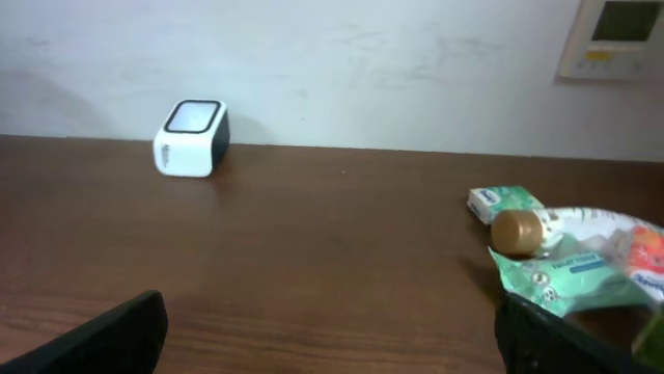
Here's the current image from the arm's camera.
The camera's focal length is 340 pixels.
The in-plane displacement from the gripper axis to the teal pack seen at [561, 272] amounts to 0.197 meters right and 0.114 meters down.
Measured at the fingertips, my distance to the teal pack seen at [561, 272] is 0.276 meters.
